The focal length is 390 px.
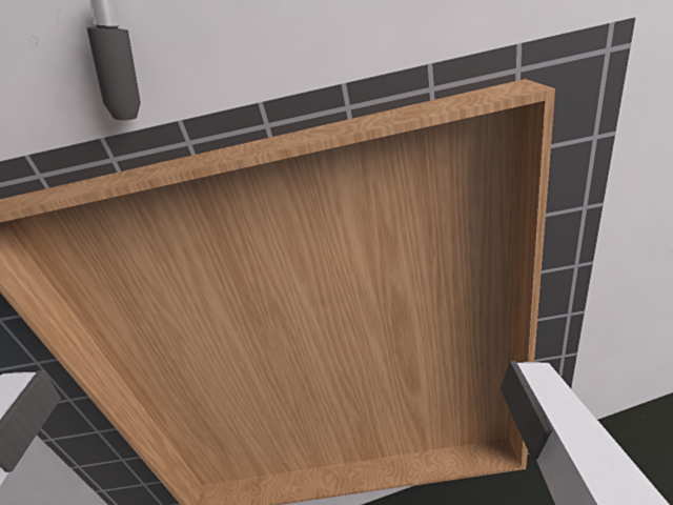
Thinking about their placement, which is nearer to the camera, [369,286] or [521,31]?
[521,31]

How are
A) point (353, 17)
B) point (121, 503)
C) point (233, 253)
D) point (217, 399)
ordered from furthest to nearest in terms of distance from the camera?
point (121, 503) > point (217, 399) > point (233, 253) > point (353, 17)

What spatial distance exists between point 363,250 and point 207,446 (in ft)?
0.768

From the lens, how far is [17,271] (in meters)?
0.222

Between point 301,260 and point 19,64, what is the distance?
16.8 cm

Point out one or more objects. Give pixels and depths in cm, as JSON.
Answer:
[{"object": "plug", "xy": [114, 61], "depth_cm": 17.0}, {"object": "tray", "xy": [303, 299], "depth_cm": 25.6}]

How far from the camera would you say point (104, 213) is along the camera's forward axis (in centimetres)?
21.9

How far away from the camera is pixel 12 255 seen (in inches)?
8.69

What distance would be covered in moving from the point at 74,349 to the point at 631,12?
1.176 ft

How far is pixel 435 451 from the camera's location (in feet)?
1.142

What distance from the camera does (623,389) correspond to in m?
0.322

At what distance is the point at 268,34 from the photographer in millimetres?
179

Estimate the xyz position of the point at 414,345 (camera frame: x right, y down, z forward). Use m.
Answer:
(0.057, 0.067, 0.281)

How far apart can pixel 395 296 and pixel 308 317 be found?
60 mm

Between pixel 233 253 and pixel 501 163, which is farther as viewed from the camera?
pixel 233 253

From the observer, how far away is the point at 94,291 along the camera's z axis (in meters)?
0.247

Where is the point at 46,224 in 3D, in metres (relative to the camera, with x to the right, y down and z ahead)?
(-0.165, -0.016, 0.222)

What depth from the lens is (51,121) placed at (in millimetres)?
196
